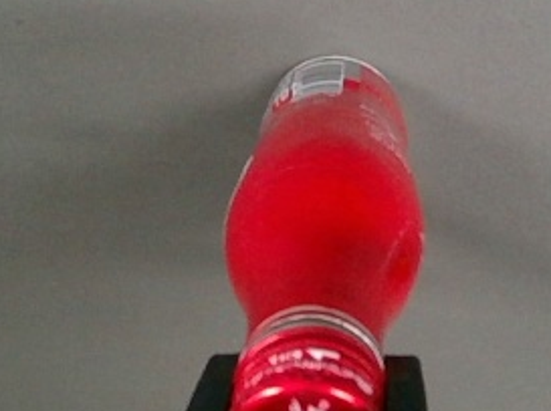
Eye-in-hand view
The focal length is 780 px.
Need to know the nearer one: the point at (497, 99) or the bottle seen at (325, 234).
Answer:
the bottle seen at (325, 234)
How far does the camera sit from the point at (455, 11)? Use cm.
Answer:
27.7 cm
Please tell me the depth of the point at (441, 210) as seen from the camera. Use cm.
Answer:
30.8 cm
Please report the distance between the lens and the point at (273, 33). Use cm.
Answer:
28.7 cm
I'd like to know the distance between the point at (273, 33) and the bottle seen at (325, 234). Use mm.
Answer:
141 mm
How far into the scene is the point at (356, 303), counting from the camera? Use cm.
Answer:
14.7 cm
